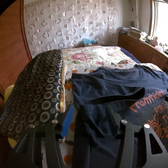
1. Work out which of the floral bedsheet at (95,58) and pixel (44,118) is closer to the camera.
Should be pixel (44,118).
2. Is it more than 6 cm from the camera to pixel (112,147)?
Yes
